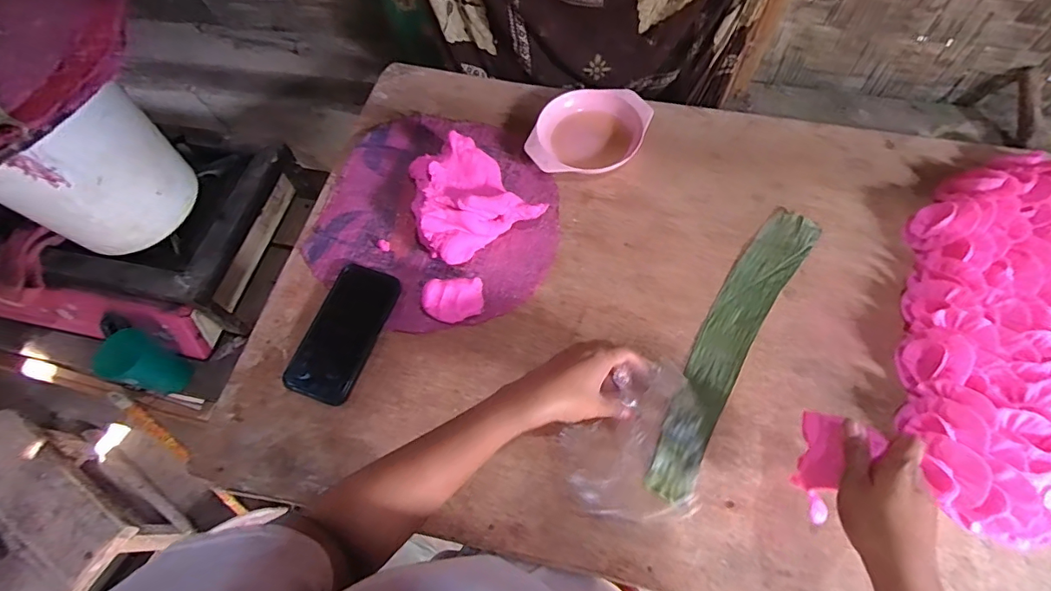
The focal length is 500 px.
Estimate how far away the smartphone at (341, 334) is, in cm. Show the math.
Edge pixels: (376, 270), (309, 397)
Physical size parallel to the image plane ≈ 17.5 cm
Size in the image = sqrt((376 - 309)^2 + (397 - 270)^2) = 144 px
Depth = focal length * physical size / size in the image = 500 * 17.5 / 144 = 60.8 cm
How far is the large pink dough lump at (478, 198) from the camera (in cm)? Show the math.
Edge pixels: (420, 156), (491, 242)
Physical size parallel to the image plane ≈ 14.9 cm
Size in the image = sqrt((491 - 420)^2 + (242 - 156)^2) = 112 px
Depth = focal length * physical size / size in the image = 500 * 14.9 / 112 = 66.5 cm
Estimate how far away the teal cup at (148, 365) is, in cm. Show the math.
Edge pixels: (98, 348), (193, 373)
Physical size parallel to the image plane ≈ 15.4 cm
Size in the image = sqrt((193 - 98)^2 + (373 - 348)^2) = 98 px
Depth = focal length * physical size / size in the image = 500 * 15.4 / 98 = 78.6 cm
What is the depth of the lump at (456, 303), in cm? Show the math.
Edge pixels: (420, 300), (484, 300)
Physical size parallel to the image plane ≈ 7.7 cm
Size in the image = 484 - 420 = 64 px
Depth = focal length * physical size / size in the image = 500 * 7.7 / 64 = 60.2 cm
